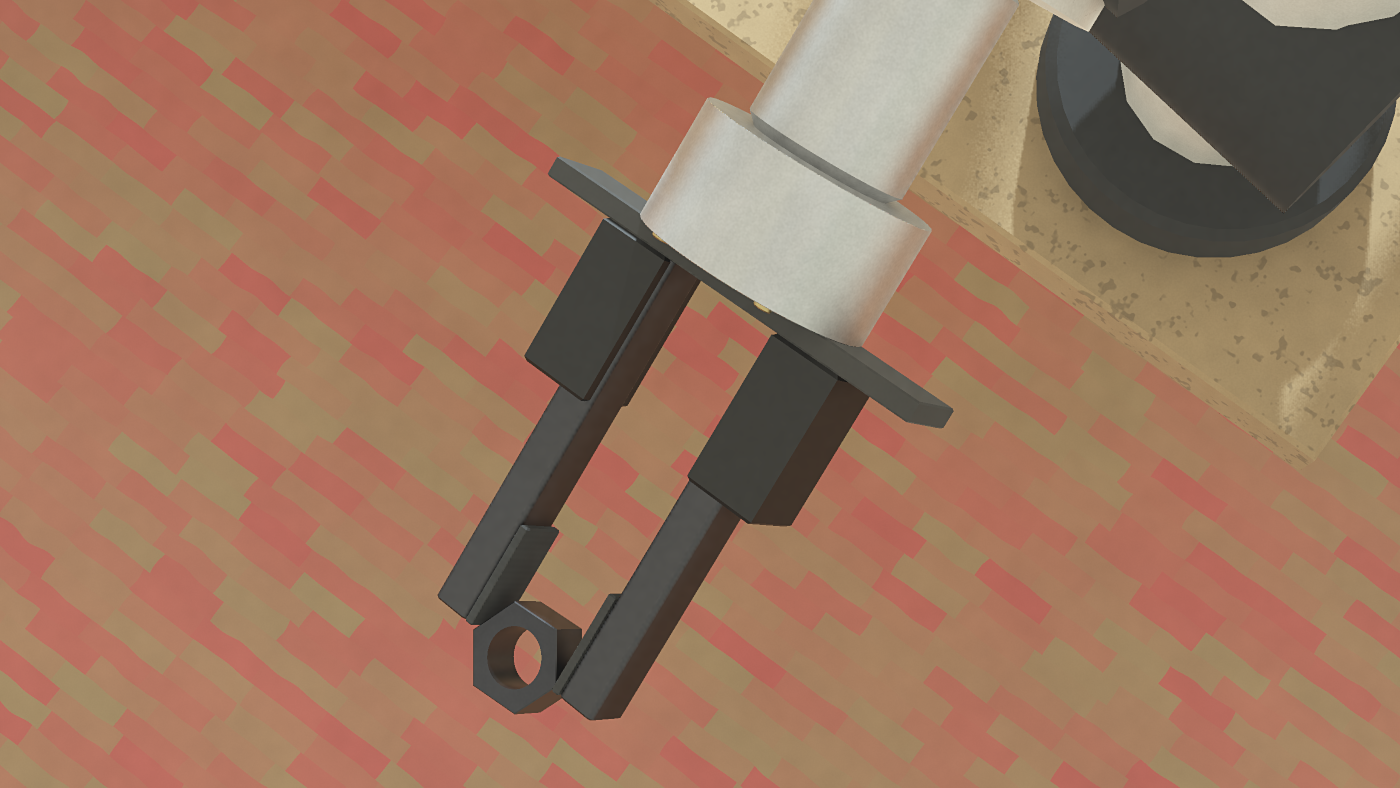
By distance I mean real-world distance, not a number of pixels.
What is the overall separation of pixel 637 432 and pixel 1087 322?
33.4 cm

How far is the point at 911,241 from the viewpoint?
1.995 ft

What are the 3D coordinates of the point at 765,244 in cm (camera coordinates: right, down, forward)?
(1.6, -3.6, 59.3)

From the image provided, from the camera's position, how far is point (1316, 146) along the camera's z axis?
833 millimetres

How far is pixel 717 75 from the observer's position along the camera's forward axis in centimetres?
180.1

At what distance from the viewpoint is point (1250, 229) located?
0.94 m

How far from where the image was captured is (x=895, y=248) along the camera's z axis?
604 mm

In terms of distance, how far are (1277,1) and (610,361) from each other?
0.31 m

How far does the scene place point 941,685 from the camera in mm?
1721

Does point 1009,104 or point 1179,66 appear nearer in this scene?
point 1179,66

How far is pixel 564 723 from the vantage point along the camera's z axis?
1.72 metres

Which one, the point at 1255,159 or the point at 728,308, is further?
the point at 728,308

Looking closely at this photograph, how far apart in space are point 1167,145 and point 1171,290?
62 millimetres

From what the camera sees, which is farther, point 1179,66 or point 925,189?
point 925,189

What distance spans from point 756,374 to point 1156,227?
1.242 feet

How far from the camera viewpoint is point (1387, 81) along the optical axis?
0.82 metres

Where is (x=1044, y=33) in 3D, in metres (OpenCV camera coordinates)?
(0.140, -0.146, 0.995)

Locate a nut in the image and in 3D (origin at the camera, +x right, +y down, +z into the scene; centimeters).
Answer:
(500, 655), at (-5.3, 7.0, 65.3)
